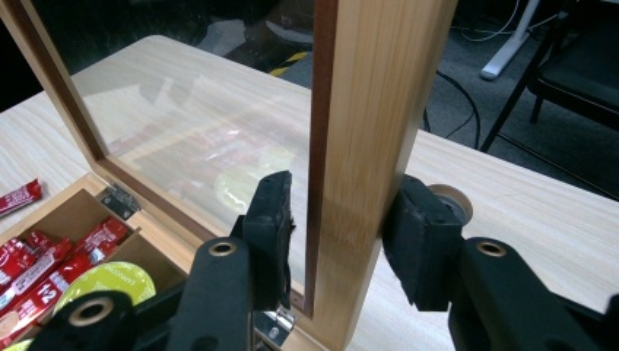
Let me know the depth of the spot at pixel [587, 287]. [inches] Tell me briefly.
Answer: The depth is 9.5 inches.
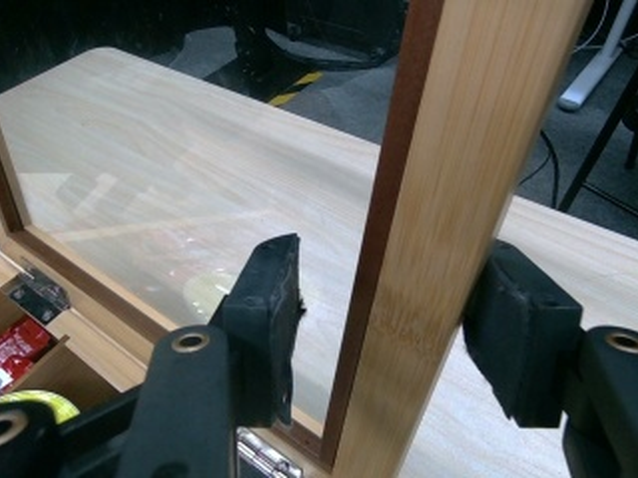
Let me know the depth of the spot at pixel [579, 445]. [inches] Tell me briefly.
Answer: The depth is 2.6 inches.
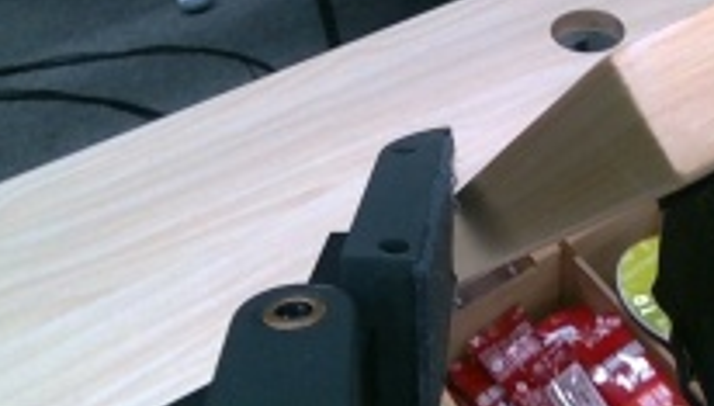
Let me know the depth of the spot at pixel [12, 98]. [inches] Tell me briefly.
Answer: The depth is 64.6 inches.
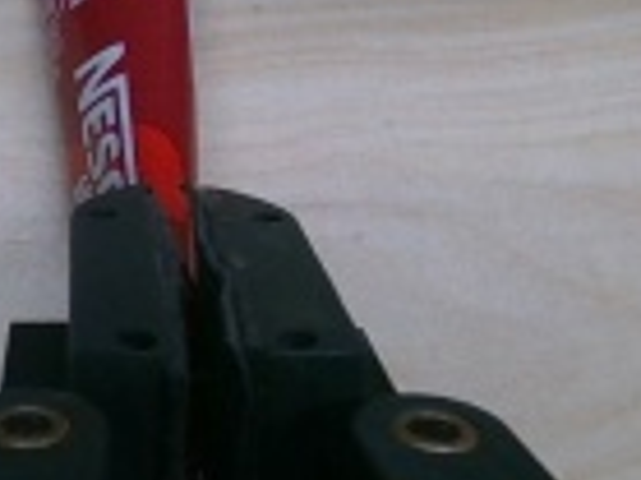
Let me know the depth of the spot at pixel [458, 62]. [inches] Tell me briefly.
Answer: The depth is 6.2 inches.
